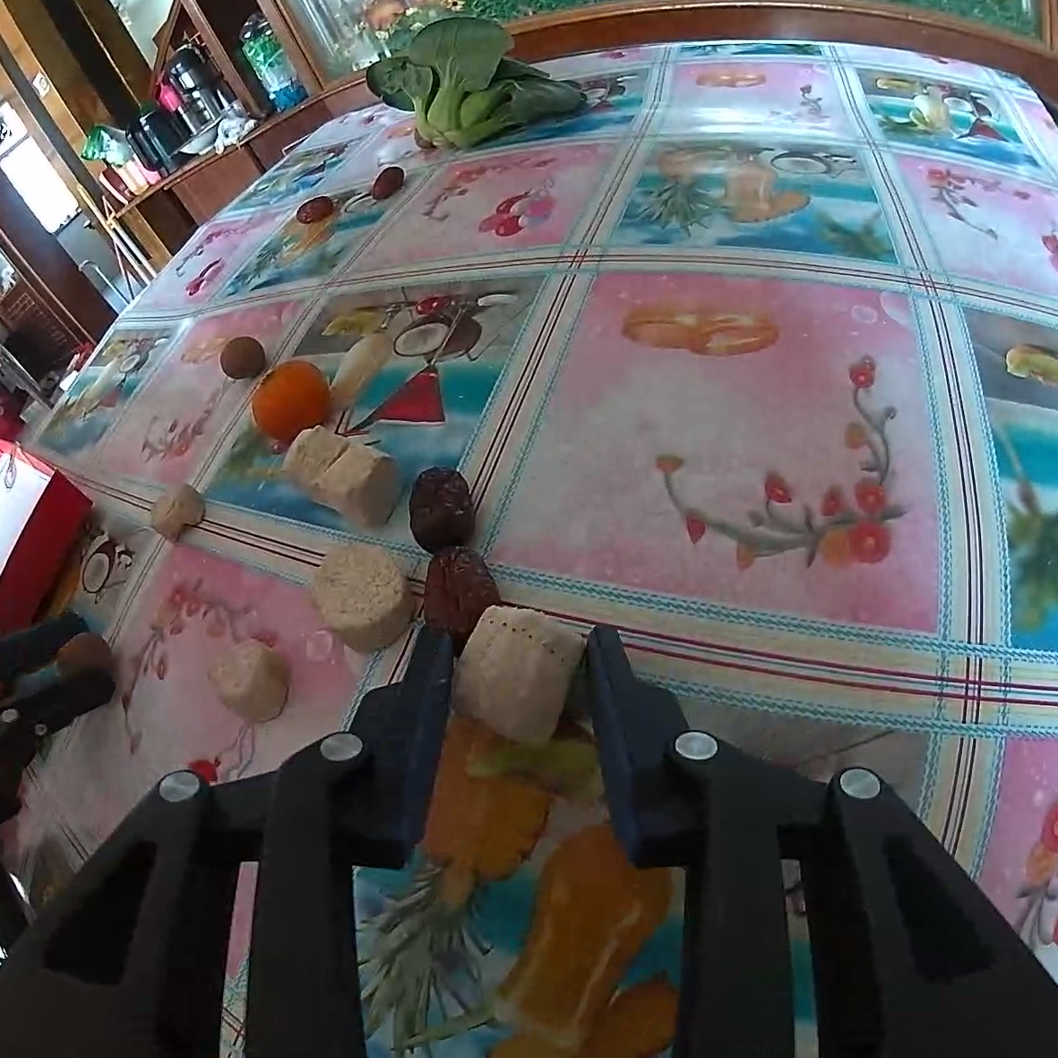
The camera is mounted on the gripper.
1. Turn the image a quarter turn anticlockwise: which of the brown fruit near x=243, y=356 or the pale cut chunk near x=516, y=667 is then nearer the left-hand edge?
The brown fruit.
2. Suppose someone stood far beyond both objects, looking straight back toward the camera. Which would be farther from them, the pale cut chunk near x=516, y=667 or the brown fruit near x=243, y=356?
The pale cut chunk.
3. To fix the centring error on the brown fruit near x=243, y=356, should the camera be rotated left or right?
Left.
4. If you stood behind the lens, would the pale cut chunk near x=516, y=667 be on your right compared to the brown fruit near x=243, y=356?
Yes.
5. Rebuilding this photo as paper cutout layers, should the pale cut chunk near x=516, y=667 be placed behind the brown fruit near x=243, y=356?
No.
